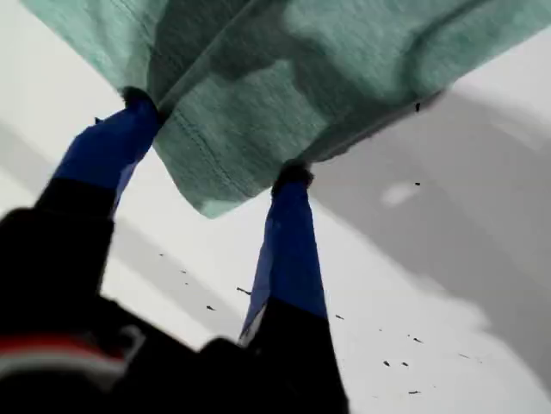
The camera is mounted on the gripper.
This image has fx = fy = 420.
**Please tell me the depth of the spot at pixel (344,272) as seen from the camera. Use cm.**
18.3

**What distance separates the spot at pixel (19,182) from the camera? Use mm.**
216

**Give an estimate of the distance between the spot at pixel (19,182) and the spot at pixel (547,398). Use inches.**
10.9

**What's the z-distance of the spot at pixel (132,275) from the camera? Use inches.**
9.4

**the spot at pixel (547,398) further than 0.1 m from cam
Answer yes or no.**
yes

